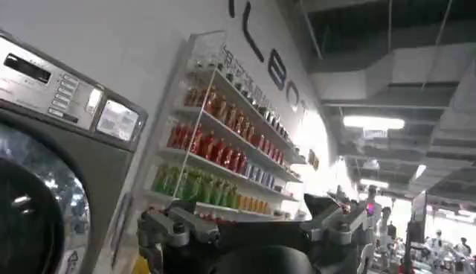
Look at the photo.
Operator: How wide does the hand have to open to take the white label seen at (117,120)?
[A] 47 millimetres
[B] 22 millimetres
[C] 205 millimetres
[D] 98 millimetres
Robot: D
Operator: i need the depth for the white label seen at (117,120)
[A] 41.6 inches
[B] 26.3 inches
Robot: B
